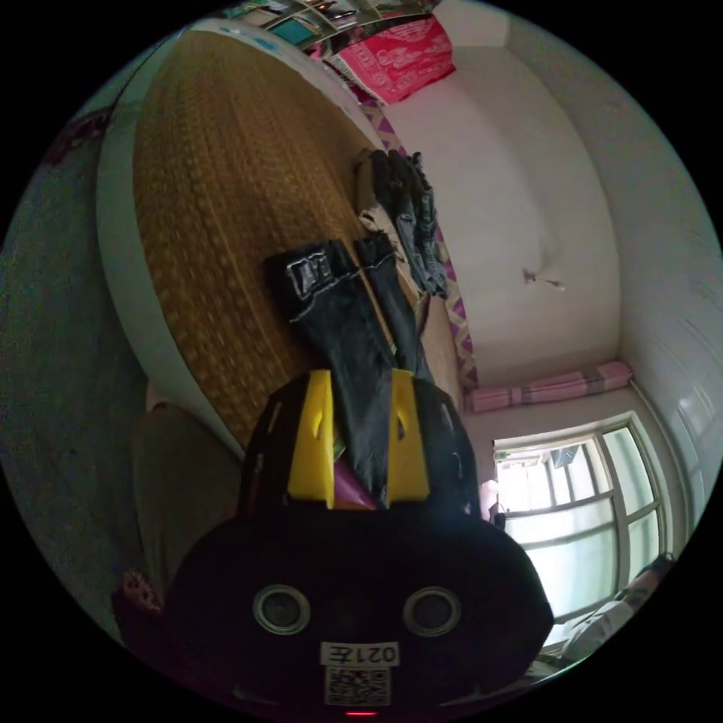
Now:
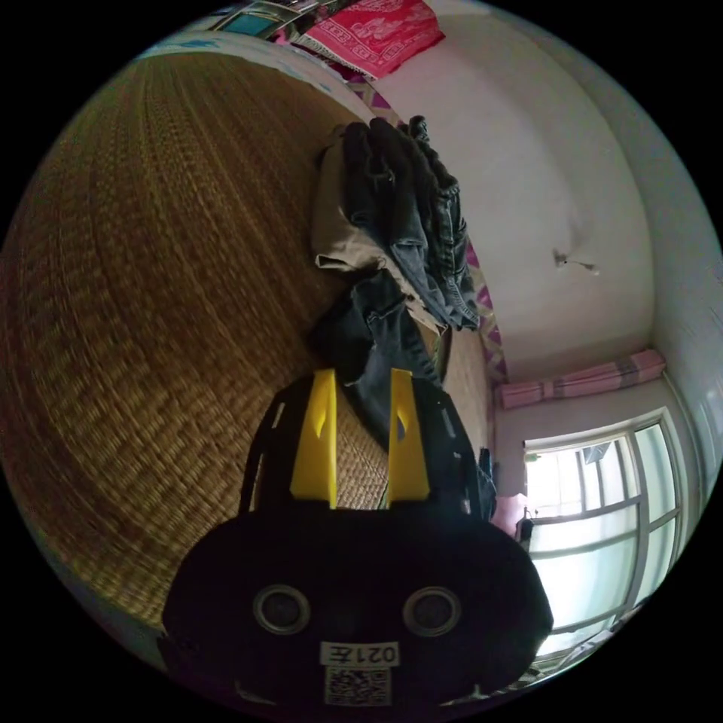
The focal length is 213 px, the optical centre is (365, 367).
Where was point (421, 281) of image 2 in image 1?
[410, 245]
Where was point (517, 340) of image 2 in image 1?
[488, 350]
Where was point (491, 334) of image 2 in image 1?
[464, 342]
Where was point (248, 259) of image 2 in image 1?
[335, 200]
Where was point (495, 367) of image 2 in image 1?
[467, 375]
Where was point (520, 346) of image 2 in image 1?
[490, 355]
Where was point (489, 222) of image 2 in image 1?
[468, 243]
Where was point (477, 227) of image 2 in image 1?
[457, 246]
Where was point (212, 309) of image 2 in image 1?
[325, 208]
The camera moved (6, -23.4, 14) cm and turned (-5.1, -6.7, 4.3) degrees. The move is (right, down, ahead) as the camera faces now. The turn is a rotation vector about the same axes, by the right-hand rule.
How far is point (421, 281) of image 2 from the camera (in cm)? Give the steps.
Same point in image 1: (410, 245)
Lens distortion: too large to triangulate
Depth: about 31.1 cm
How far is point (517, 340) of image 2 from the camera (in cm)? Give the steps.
Same point in image 1: (488, 350)
Lens distortion: too large to triangulate
Depth: about 193.1 cm
